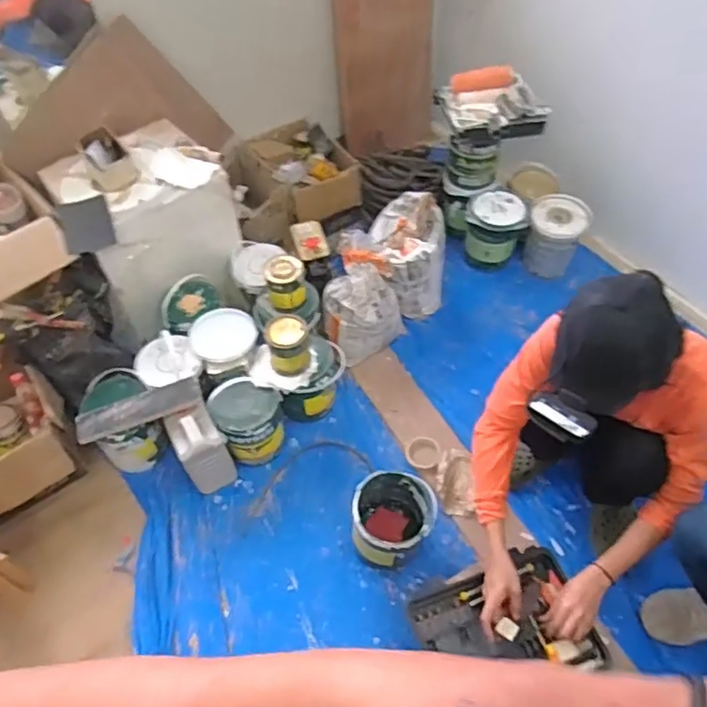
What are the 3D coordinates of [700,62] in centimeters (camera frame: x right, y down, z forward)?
(103.1, -86.6, 181.6)

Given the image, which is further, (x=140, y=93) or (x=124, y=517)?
(x=140, y=93)

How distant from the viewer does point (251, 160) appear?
6.850ft

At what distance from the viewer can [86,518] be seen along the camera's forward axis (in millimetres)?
1569

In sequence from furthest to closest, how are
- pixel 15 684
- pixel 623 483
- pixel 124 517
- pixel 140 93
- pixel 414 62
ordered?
pixel 414 62
pixel 140 93
pixel 124 517
pixel 623 483
pixel 15 684

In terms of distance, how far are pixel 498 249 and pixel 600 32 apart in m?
0.802

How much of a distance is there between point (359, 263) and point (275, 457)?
57.7cm

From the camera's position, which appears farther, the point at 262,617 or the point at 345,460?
the point at 345,460

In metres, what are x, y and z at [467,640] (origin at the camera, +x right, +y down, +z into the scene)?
(0.225, 0.565, 1.202)

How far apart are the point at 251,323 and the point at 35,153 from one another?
75.2cm

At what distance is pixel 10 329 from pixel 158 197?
47.9 centimetres

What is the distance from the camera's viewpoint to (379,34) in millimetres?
2063

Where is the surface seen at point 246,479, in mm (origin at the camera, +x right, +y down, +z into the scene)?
(-285, 337, 1631)

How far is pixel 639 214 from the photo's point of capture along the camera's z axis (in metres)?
2.221

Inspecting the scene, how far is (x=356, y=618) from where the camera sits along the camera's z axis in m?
1.447

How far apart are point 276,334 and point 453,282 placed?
2.510 feet

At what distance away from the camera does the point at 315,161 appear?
2.005m

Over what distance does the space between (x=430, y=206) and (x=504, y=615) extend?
1.129 meters

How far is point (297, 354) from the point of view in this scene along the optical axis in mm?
1503

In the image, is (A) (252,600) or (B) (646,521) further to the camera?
(A) (252,600)

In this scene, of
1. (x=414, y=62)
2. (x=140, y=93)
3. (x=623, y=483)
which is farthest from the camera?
(x=414, y=62)

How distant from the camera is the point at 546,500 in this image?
155.4 centimetres

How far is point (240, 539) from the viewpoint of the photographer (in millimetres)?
1536
